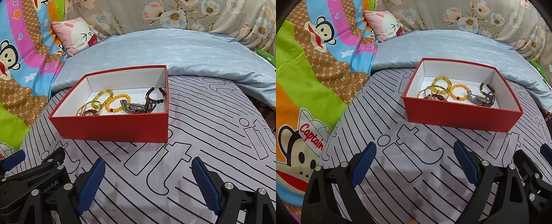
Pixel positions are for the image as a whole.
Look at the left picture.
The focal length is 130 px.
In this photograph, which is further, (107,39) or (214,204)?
(107,39)

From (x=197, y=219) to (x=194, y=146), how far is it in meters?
0.118

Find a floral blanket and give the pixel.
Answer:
(168, 8)

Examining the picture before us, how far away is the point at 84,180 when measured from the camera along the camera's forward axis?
0.079 metres

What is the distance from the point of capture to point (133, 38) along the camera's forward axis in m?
0.838

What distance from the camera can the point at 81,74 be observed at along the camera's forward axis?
0.434 meters

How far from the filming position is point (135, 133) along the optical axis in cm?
20.3

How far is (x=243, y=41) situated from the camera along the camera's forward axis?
0.726 meters

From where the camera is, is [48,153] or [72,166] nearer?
[72,166]

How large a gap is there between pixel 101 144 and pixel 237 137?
0.257 meters

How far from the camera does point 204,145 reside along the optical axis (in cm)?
19.0

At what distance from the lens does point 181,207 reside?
12.7cm

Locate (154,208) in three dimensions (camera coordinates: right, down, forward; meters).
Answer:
(0.020, 0.125, 0.134)

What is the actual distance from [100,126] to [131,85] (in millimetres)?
183

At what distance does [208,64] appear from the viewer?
0.364m

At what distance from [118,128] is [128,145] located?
0.038 m

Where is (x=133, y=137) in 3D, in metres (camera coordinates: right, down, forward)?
(-0.008, 0.042, 0.211)

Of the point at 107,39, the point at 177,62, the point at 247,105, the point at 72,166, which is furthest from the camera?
the point at 107,39
